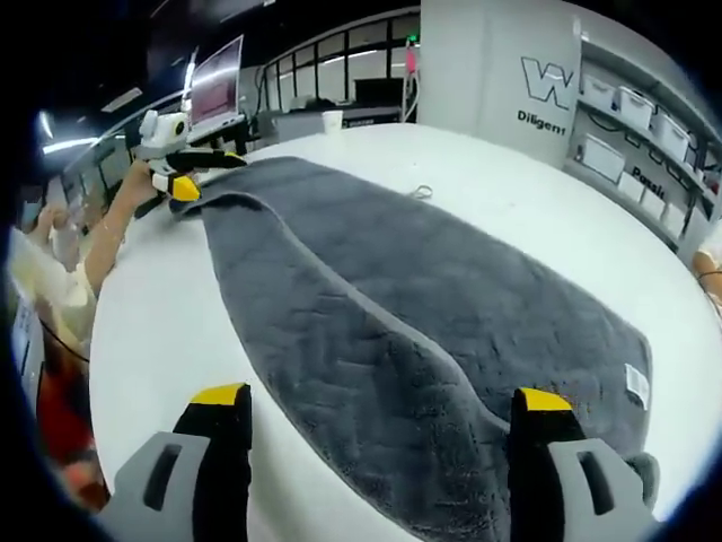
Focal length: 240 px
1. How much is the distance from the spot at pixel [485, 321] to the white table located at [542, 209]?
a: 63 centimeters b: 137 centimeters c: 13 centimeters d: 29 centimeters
d
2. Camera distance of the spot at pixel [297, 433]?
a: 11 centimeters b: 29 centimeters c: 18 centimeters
a
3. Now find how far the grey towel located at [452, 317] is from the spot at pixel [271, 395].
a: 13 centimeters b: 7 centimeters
a
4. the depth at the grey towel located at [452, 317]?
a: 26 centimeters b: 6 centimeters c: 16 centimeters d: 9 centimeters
c
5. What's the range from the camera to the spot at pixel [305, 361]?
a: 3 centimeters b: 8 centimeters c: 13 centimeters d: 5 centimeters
c
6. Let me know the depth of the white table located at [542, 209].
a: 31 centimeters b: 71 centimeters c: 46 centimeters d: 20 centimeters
a
